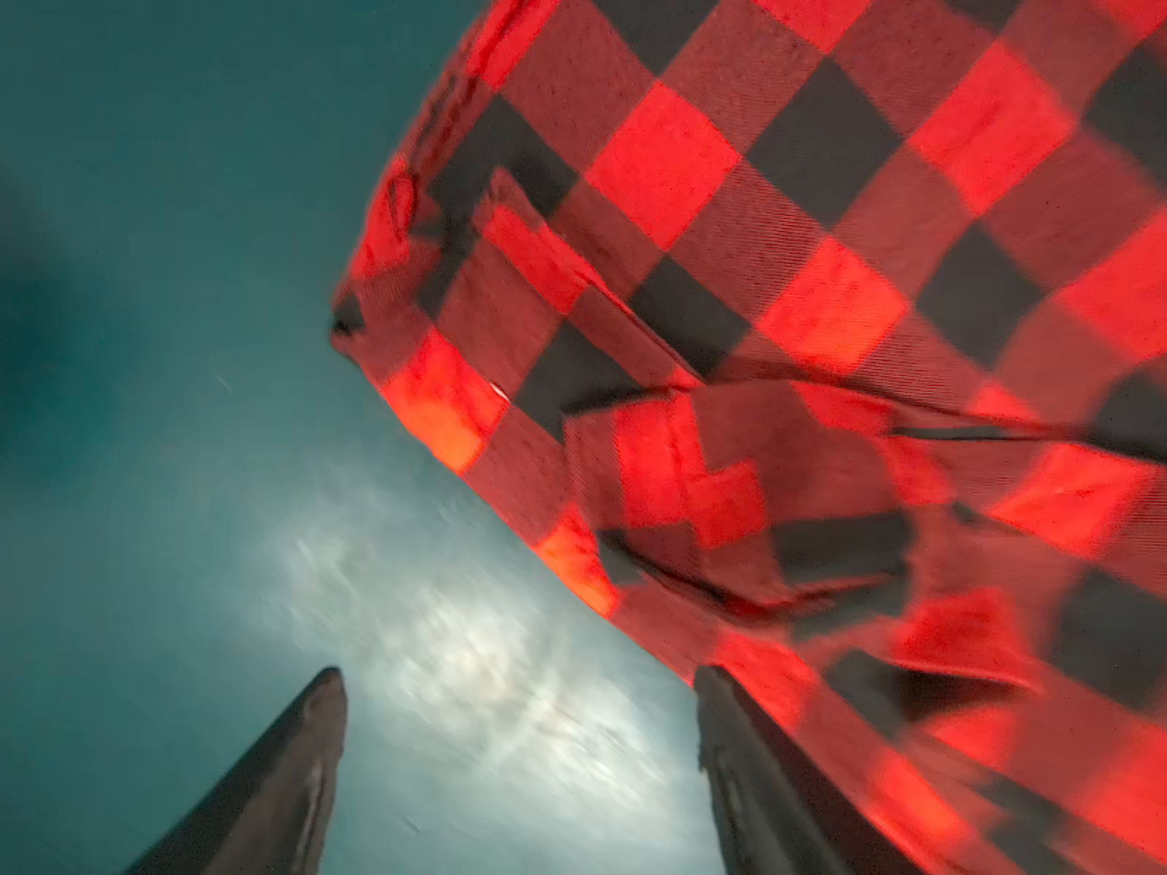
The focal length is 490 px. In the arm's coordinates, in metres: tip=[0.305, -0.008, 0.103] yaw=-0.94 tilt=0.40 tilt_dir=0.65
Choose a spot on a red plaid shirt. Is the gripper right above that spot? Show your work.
Red plaid shirt: at (781, 293)
Spot straight below the gripper: (517, 551)
Gap right in the picture ≈ 0.097 m
Gap up in the picture ≈ 0.091 m
Picture right, in the arm's axes = (cos(yaw), sin(yaw)) = (cos(-0.94), sin(-0.94)) = (0.590, -0.808)
Picture up, in the arm's axes = (-sin(yaw), cos(yaw)) = (0.808, 0.590)
Move = gap right · picture right + gap up · picture up = 0.097 · (0.590, -0.808) + 0.091 · (0.808, 0.590) = (0.131, -0.025) m
Goal = tip + move = (0.305, -0.008) + (0.131, -0.025) = (0.436, -0.033) m
Distance to move = √(0.131² + (-0.025)²) = 0.133 m
Lined up (within 0.02 m)? 0.133 ≥ 0.02, so no
